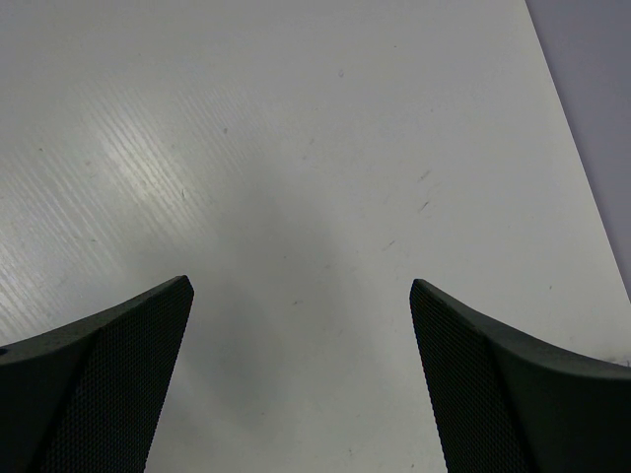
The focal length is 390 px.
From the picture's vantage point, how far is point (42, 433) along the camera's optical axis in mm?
70

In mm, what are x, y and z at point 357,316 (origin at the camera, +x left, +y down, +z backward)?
(-37, 66, -330)

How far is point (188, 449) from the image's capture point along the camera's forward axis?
26.4 cm

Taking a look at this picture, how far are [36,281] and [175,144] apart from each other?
0.388ft

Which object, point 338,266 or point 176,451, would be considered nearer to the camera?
point 176,451

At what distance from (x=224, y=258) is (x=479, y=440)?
217 mm

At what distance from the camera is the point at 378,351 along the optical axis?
0.341m

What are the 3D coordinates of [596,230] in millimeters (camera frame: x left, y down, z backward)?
(-382, -12, -515)

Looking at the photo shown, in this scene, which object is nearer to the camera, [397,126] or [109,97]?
[109,97]

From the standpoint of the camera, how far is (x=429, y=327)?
4.90 inches

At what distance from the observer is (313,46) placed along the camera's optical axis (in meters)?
0.309

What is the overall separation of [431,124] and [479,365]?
0.322 meters

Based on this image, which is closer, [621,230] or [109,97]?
[109,97]

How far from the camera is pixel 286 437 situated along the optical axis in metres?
0.300

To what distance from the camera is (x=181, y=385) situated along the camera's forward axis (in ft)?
0.858

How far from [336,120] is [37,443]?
0.292m

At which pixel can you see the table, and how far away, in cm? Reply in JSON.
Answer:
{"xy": [128, 158], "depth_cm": 24.6}

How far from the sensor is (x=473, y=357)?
90 mm
